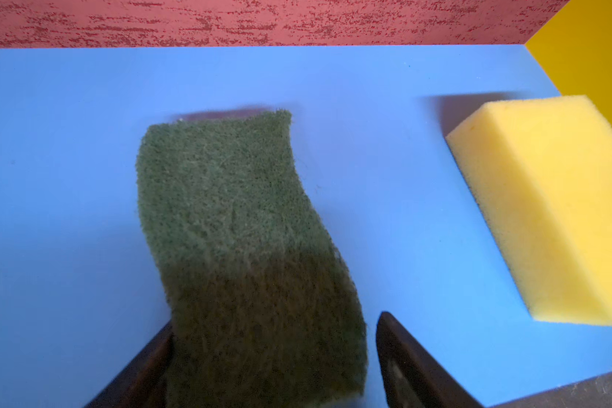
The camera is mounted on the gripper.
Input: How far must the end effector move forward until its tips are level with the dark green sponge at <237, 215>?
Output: 2.2 cm
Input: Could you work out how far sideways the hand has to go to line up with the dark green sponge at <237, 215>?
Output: left: 1.8 cm
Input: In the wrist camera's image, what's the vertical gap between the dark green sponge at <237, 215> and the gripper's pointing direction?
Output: up: 3.3 cm
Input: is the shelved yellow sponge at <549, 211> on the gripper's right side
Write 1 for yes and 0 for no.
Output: 1
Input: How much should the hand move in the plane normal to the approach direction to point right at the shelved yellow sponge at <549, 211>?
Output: right: 11.7 cm, up: 3.0 cm
